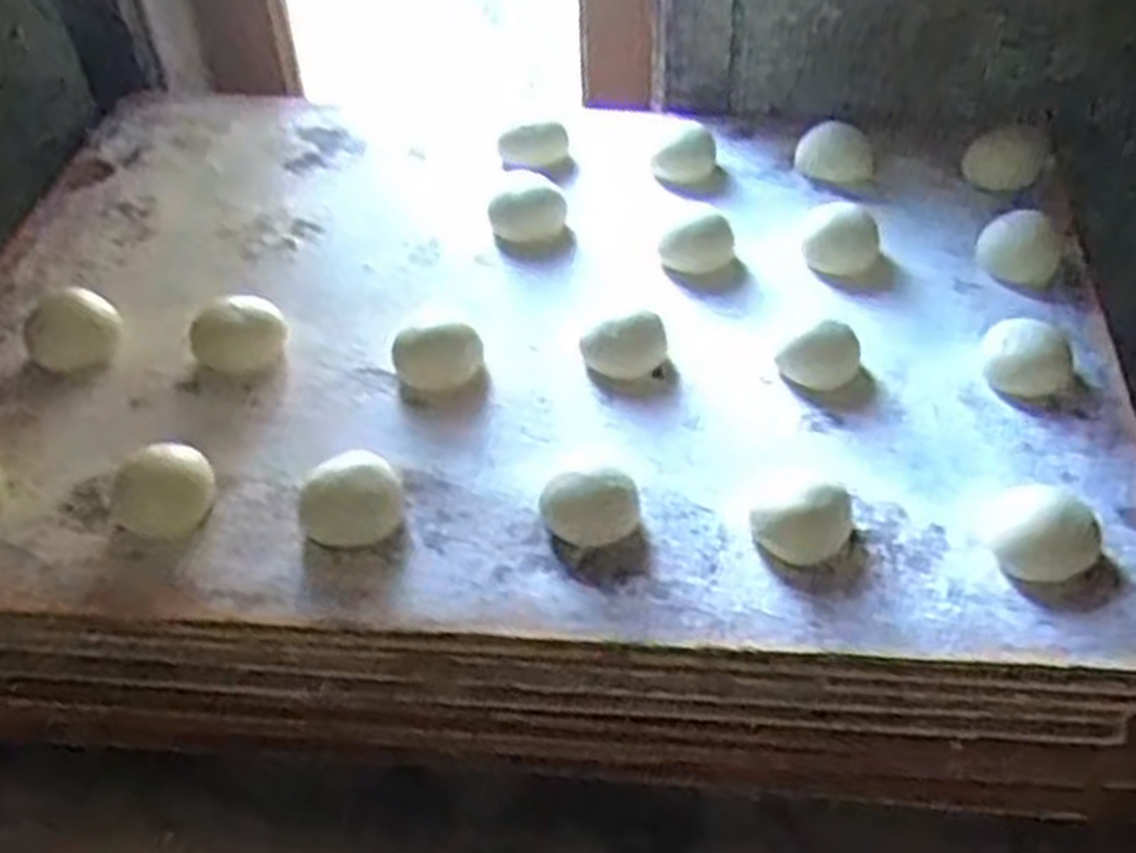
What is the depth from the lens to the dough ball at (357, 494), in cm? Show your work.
Edge pixels: (297, 500), (405, 500)
Actual span across the line of sight ≈ 4.6 cm
Span in the image = 405 − 297 = 108 px
Focal length ≈ 1130 px
Depth = focal length × actual span ÷ span in the image = 1130 × 4.6 ÷ 108 = 48.1 cm
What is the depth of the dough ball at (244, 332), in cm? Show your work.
Edge pixels: (188, 337), (288, 337)
Actual span across the line of sight ≈ 5.0 cm
Span in the image = 288 − 188 = 100 px
Depth = focal length × actual span ÷ span in the image = 1130 × 5.0 ÷ 100 = 56.5 cm
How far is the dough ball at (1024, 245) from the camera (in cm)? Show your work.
Edge pixels: (975, 250), (1063, 250)
Actual span across the line of sight ≈ 4.7 cm
Span in the image = 1063 − 975 = 88 px
Depth = focal length × actual span ÷ span in the image = 1130 × 4.7 ÷ 88 = 60.4 cm
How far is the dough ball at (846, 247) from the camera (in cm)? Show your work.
Edge pixels: (801, 242), (880, 241)
Actual span across the line of sight ≈ 4.3 cm
Span in the image = √((880 − 801)² + (242 − 241)²) = 79 px
Depth = focal length × actual span ÷ span in the image = 1130 × 4.3 ÷ 79 = 61.5 cm
